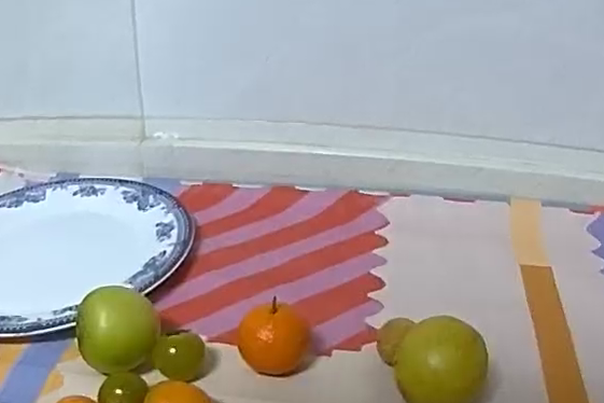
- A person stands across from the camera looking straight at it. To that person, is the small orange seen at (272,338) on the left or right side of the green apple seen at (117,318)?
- left
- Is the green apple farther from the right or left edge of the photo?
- right
